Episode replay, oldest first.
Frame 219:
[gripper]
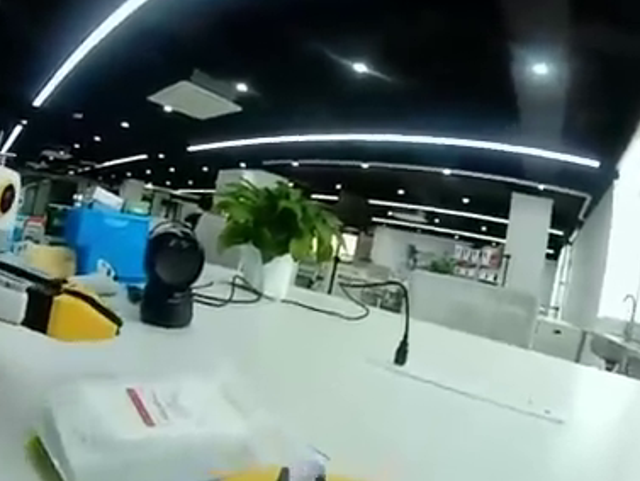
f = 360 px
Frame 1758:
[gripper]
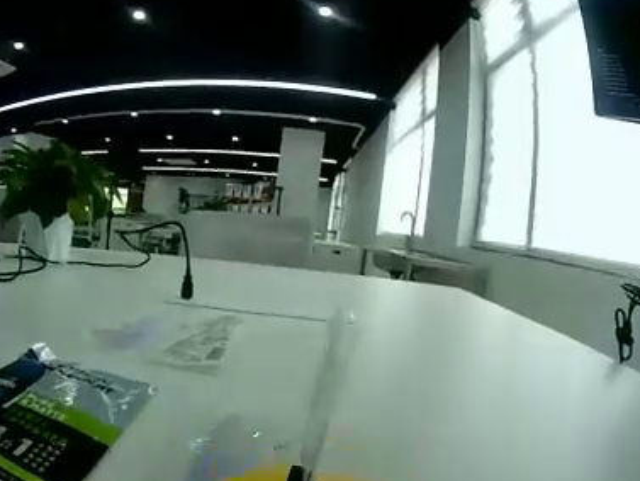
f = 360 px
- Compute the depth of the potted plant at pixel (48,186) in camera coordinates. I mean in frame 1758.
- Approximately 67.6 centimetres.
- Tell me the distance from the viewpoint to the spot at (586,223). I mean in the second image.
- Approximately 113.8 centimetres.
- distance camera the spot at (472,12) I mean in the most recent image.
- Approximately 198.8 centimetres.
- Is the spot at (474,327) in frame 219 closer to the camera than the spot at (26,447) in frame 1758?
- Nope.
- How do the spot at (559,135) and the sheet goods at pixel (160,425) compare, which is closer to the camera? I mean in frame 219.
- The sheet goods at pixel (160,425).
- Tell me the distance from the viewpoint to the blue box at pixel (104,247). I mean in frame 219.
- Approximately 63.7 centimetres.
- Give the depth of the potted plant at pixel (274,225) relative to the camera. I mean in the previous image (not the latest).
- Approximately 91.6 centimetres.
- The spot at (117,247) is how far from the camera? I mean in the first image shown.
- Approximately 66.0 centimetres.
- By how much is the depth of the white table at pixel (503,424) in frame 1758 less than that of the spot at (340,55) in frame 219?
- 290.3 centimetres.
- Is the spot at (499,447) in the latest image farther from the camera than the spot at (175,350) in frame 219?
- Nope.
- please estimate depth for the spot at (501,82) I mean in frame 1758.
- Approximately 182.1 centimetres.
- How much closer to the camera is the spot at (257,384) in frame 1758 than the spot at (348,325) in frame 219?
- 46.4 centimetres.
